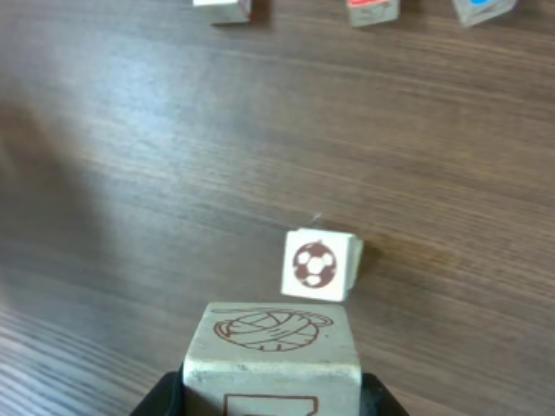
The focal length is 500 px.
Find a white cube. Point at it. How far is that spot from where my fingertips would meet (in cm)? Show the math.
Where the fingertips would meet: at (272, 398), depth ≈ 9.5 cm
White cube: at (272, 377), depth ≈ 8.4 cm
Forward = object depth − fingertip depth = 8.4 − 9.5 = -1.1 cm
Right of the fingertips ≈ 0.0 cm
Down from the fingertips ≈ -0.8 cm
Straight-line distance = √(forward² + right² + down²) = √((-1.1)² + 0.0² + (-0.8)²) = 1.4 cm
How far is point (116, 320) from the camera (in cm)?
35.2
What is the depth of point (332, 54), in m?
0.33
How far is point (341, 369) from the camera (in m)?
0.08
